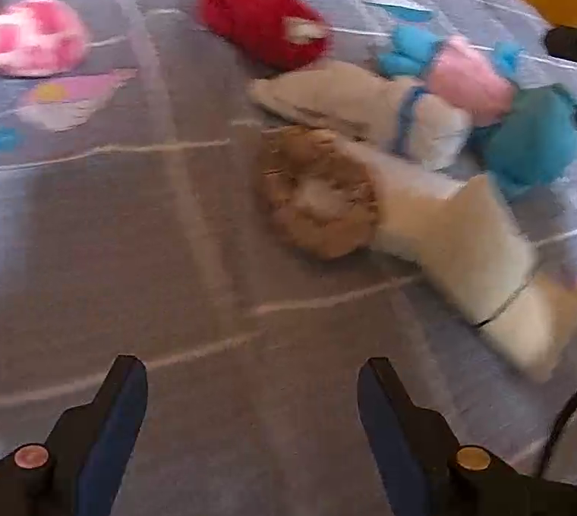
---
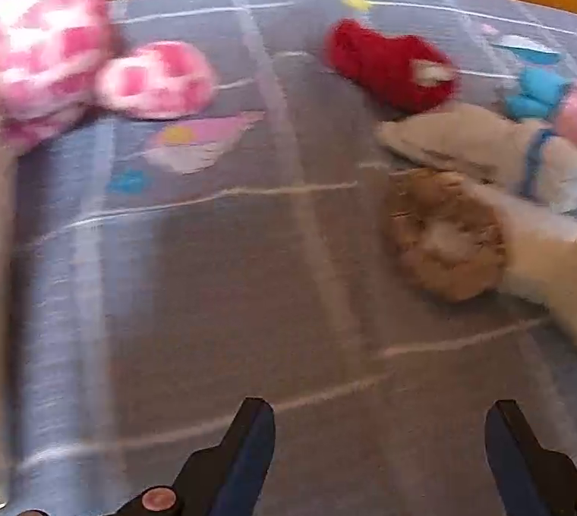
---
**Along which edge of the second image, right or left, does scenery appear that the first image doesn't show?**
left

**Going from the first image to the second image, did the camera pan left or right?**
left

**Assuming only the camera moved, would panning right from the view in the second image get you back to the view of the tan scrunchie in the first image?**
yes

